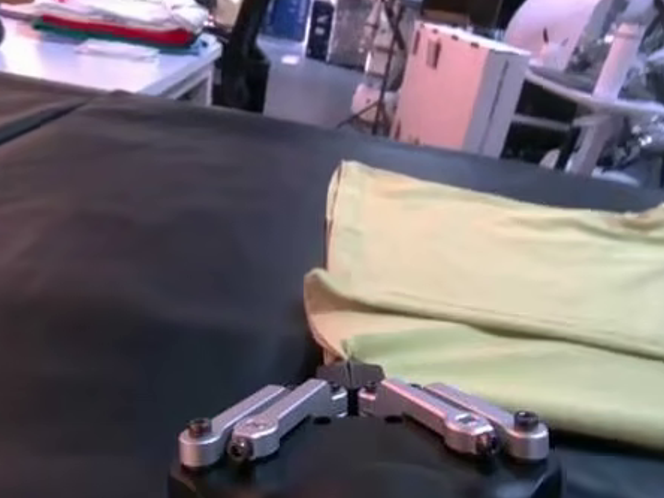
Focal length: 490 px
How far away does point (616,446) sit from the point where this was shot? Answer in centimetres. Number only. 26.3
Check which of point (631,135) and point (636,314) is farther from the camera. point (631,135)
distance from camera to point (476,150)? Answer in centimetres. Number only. 130.0
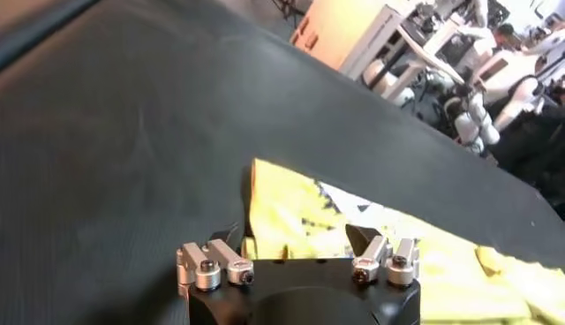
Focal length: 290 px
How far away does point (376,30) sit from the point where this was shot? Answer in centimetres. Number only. 115.2
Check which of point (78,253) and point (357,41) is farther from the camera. point (357,41)
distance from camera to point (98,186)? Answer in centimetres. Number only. 20.8
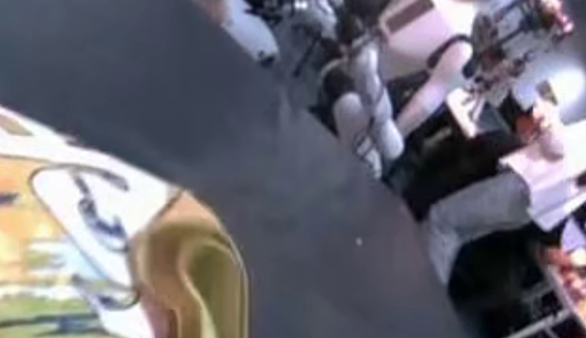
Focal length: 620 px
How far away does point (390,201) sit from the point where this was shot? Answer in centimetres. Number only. 82.7
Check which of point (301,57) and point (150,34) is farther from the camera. point (301,57)
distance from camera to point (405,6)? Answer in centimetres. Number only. 215.3
